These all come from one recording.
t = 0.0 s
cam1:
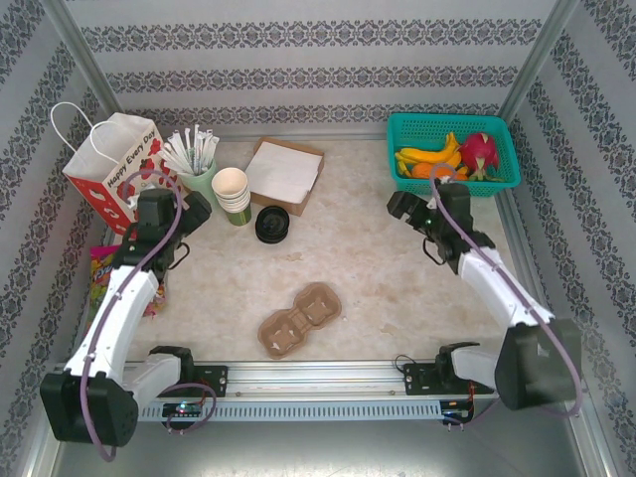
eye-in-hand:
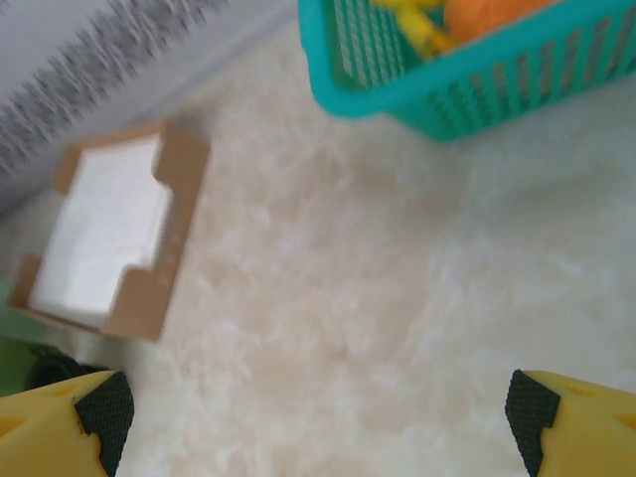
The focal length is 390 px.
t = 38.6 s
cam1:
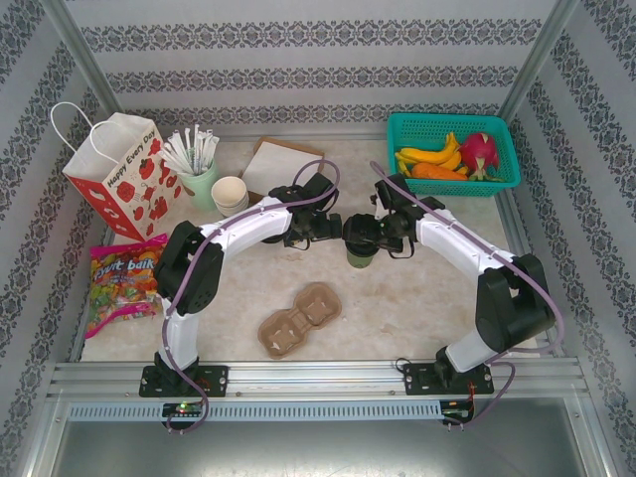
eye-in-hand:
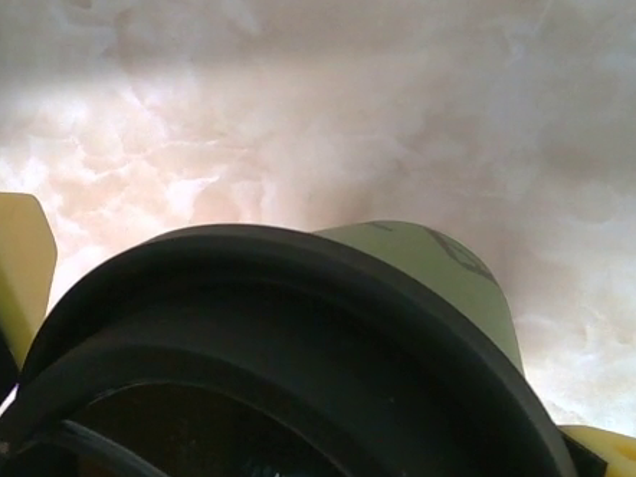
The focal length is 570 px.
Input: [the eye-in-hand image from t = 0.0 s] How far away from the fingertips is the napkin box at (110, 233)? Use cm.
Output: 37.7 centimetres
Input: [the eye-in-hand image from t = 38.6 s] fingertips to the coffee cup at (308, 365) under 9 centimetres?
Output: yes
